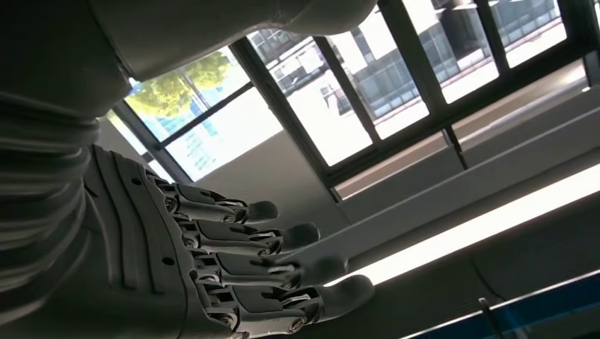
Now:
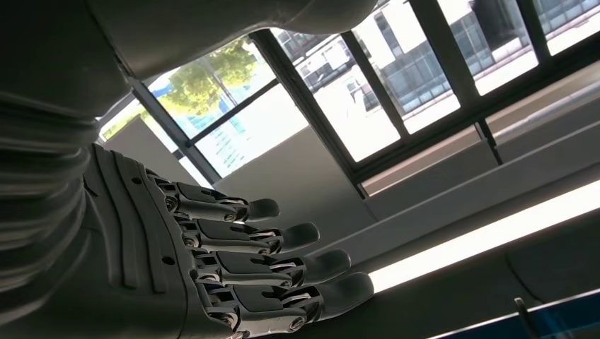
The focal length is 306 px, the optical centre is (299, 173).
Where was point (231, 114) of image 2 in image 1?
[204, 116]
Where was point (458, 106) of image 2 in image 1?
[427, 113]
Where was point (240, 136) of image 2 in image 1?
[212, 139]
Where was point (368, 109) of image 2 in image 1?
[341, 113]
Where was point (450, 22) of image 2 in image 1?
[418, 32]
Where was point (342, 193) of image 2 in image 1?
[316, 197]
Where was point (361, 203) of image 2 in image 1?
[335, 207]
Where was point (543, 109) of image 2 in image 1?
[503, 117]
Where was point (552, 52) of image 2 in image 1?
[511, 65]
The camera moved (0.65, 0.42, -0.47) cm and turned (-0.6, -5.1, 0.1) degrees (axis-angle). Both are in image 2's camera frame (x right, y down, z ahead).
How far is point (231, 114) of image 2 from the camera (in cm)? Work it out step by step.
Match in image 1: (204, 116)
Lens distortion: small
Corrected for the turn = (204, 116) rotated by (0.6, 5.1, -0.1) degrees = (233, 114)
Shift in x = 233 - 231 = 2 px, too small to triangulate
Depth ≈ 281.0 cm
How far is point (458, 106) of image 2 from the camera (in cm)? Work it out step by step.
Match in image 1: (427, 113)
Lens distortion: small
Corrected for the turn = (427, 113) rotated by (0.6, 5.1, -0.1) degrees = (461, 107)
Shift in x = 461 - 458 = 3 px, too small to triangulate
Depth ≈ 241.0 cm
